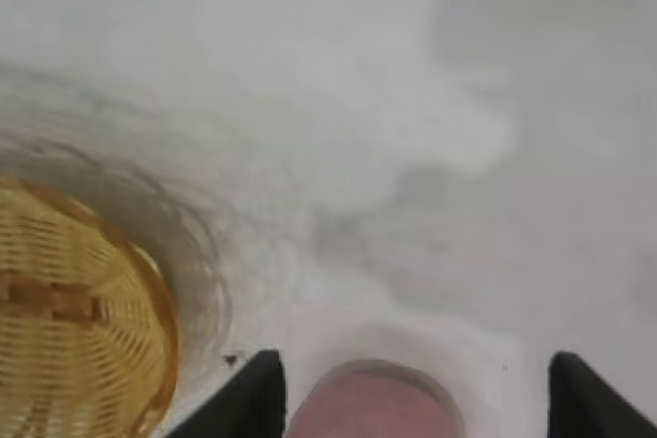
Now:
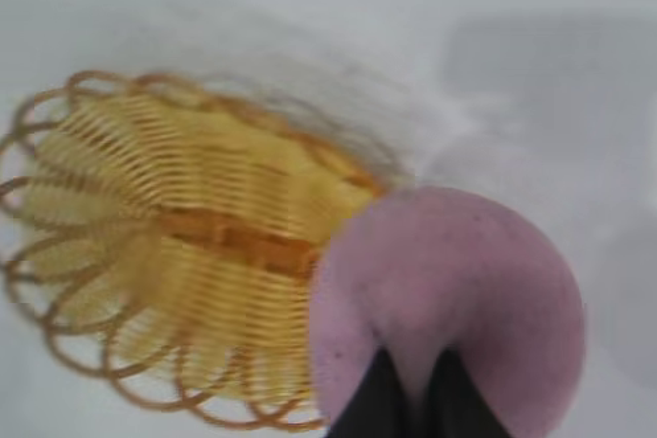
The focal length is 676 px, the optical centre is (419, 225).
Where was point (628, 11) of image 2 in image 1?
[347, 9]
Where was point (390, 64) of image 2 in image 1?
[138, 96]
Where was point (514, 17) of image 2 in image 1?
[244, 32]
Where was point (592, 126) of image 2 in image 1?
[337, 128]
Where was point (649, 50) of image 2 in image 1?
[374, 46]
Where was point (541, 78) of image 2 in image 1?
[280, 88]
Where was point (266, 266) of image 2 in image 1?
[52, 316]
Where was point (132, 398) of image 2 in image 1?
out of view
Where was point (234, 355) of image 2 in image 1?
[32, 409]
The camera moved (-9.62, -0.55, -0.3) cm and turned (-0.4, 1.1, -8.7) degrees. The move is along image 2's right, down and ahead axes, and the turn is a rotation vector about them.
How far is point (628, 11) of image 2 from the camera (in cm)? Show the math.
Same point in image 1: (347, 9)
Lens distortion: small
Without the rotation = (347, 9) rotated by (0.4, -1.1, 8.7) degrees = (368, -6)
Shift in x = 368 - 628 = -260 px
Pixels from centre = 368 - 419 = -51 px
Depth = (focal length * move right - pixels from centre * move ahead) / shift = (676 * (-9.62) - (-51) * (-0.3)) / (-260) = (-6503.12 - 15.3) / (-260) = -6518.42 / (-260) = 25.1 cm
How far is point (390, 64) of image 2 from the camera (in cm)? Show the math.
Same point in image 1: (138, 96)
Lens distortion: small
Without the rotation = (138, 96) rotated by (0.4, -1.1, 8.7) degrees = (146, 48)
Shift in x = 146 - 390 = -244 px
Pixels from centre = 146 - 419 = -273 px
Depth = (focal length * move right - pixels from centre * move ahead) / shift = (676 * (-9.62) - (-273) * (-0.3)) / (-244) = (-6503.12 - 81.9) / (-244) = -6585.02 / (-244) = 27.0 cm
